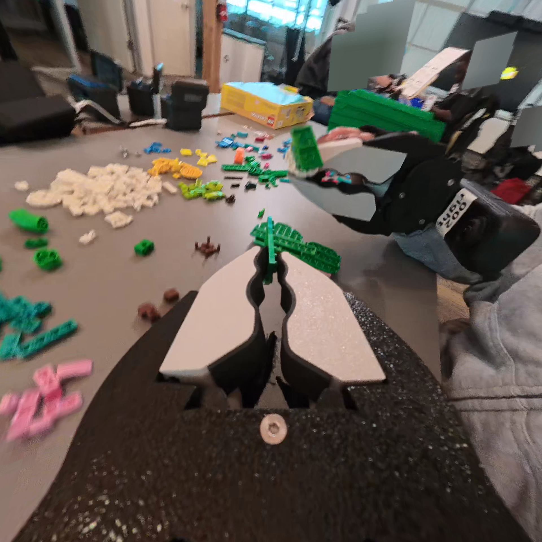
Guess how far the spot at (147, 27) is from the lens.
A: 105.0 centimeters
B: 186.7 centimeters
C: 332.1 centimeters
C
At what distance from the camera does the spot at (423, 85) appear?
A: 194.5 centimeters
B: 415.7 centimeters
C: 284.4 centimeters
A
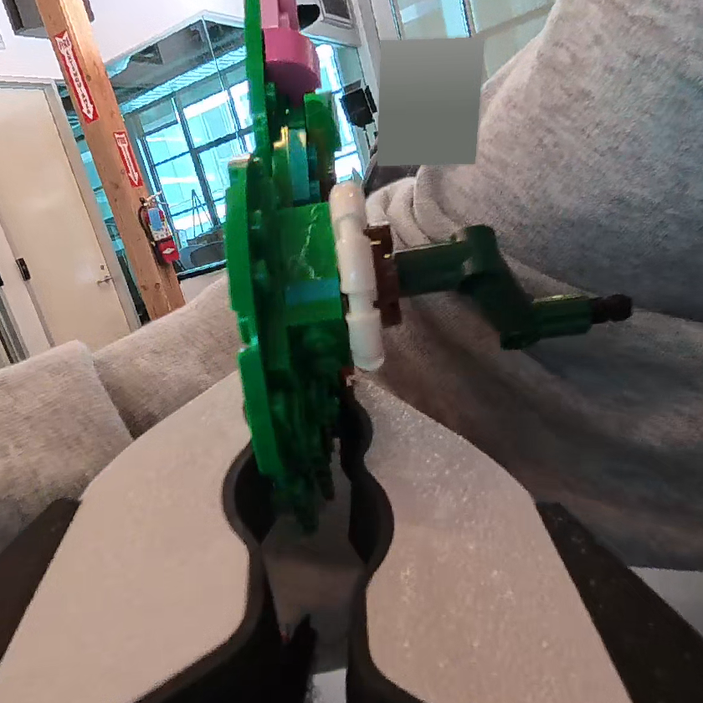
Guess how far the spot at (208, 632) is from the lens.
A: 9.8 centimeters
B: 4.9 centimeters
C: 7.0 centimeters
C
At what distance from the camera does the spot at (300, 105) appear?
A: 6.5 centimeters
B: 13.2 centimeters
B
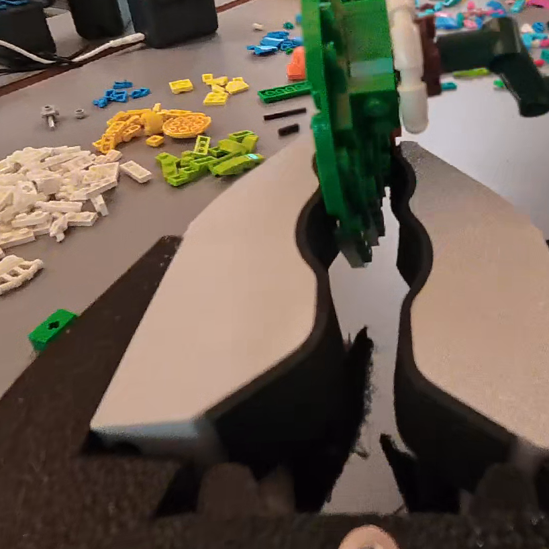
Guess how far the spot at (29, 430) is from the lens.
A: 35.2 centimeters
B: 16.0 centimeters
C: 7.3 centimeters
C
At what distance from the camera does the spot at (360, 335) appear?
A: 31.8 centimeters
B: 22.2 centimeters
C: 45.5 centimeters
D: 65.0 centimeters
B
